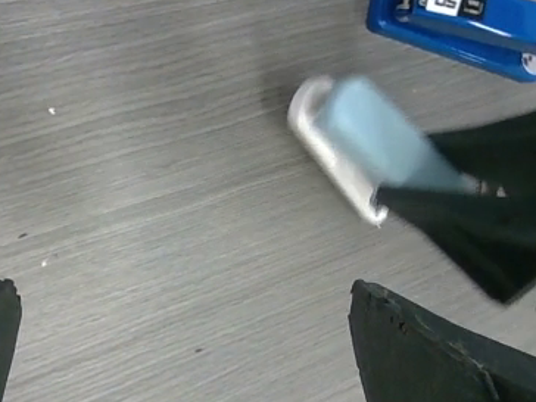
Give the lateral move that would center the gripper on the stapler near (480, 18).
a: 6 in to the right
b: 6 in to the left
a
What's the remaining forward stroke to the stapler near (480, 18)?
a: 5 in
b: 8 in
b
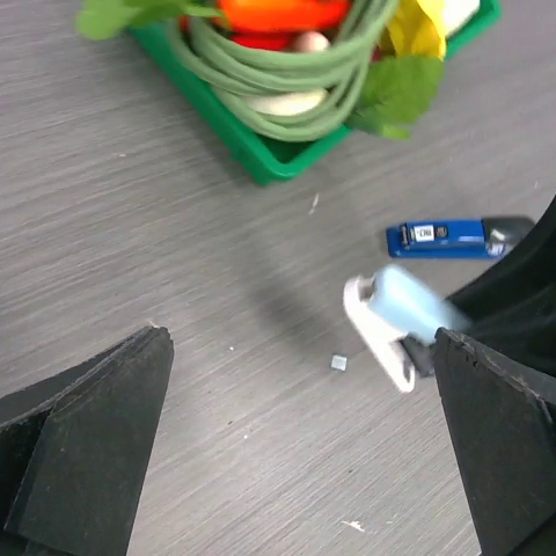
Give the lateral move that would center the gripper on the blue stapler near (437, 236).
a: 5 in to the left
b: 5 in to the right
b
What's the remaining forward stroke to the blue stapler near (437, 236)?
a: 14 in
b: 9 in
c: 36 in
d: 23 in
b
